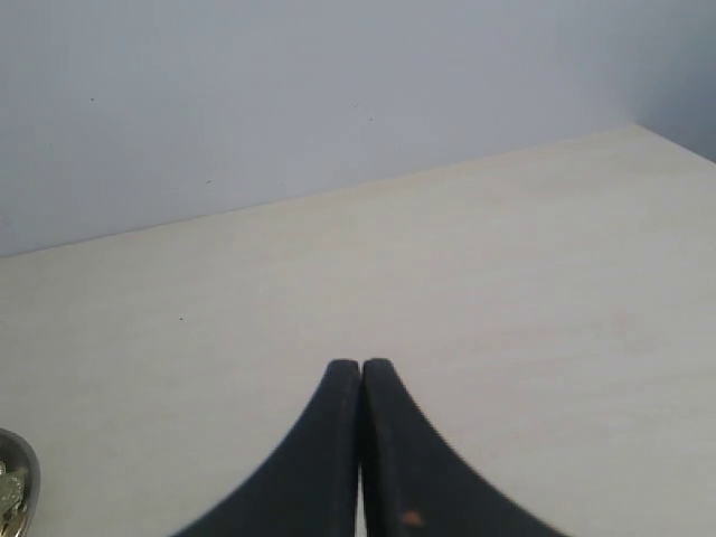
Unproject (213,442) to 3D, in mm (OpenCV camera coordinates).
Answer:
(-95, 130, 370)

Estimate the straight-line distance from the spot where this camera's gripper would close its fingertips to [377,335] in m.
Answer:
0.314

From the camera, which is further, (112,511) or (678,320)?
(678,320)

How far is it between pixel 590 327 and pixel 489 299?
77 mm

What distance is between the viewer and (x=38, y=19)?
542mm

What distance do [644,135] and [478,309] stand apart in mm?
361

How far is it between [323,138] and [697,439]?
0.462 metres

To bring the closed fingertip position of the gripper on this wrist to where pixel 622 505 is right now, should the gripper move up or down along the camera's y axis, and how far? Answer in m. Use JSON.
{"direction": "down", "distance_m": 0.099}

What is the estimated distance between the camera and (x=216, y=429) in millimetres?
380

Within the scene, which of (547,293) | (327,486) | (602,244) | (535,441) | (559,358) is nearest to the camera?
(327,486)

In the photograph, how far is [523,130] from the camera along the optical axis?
0.654 m

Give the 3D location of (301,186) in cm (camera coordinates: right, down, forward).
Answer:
(-6.6, -7.4, 66.9)

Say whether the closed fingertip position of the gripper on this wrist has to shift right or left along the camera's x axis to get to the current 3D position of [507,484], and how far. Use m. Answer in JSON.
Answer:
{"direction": "right", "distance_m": 0.083}

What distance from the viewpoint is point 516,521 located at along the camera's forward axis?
0.064 meters

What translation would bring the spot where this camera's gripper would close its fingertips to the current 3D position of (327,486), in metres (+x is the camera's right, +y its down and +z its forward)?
(-0.003, -0.002, -0.050)

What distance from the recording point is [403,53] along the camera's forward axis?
0.589m

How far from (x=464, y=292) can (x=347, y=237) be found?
16.1 cm

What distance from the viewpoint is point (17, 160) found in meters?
0.620

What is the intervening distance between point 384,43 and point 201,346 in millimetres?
358

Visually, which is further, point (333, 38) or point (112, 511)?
point (333, 38)

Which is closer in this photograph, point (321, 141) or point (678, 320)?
point (678, 320)

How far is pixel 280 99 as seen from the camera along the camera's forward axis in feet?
1.988

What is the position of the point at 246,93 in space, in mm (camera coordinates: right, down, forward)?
(-119, -166, 600)

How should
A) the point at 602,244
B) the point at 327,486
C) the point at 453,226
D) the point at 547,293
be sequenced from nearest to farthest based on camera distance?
the point at 327,486, the point at 547,293, the point at 602,244, the point at 453,226

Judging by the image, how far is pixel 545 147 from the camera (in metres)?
0.667

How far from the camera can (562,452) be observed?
31.4cm

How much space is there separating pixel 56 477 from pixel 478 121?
20.82 inches
